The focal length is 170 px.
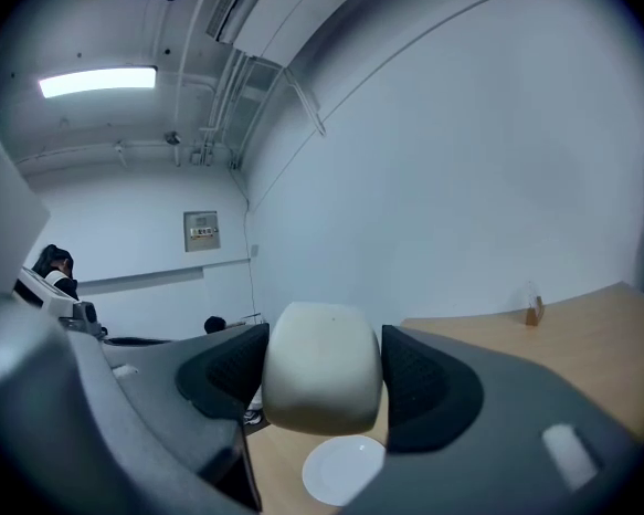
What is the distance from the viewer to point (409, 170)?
2.062 feet

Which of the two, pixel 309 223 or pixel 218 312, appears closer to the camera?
pixel 309 223

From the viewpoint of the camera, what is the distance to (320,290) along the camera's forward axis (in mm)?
1233

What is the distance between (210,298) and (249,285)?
0.518 metres

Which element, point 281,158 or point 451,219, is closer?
point 451,219

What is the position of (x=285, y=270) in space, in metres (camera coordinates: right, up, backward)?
(-0.353, -0.124, -1.603)

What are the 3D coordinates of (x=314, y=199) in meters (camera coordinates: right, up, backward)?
(-0.056, 0.412, -1.142)

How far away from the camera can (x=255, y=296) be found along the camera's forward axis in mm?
2162

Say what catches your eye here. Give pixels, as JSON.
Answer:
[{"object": "cup", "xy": [320, 366]}, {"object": "small white plate", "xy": [344, 468]}]

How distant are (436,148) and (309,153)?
2.881 ft

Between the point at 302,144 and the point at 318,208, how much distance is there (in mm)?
573

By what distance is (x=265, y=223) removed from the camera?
1.851 meters

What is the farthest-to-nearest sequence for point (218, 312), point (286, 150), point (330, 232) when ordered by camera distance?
point (218, 312) → point (286, 150) → point (330, 232)

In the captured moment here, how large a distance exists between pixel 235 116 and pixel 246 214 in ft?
4.196

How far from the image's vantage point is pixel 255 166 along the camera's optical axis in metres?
1.884

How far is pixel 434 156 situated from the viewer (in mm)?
533

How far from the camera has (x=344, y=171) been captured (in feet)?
2.972

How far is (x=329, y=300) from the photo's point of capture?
3.827ft
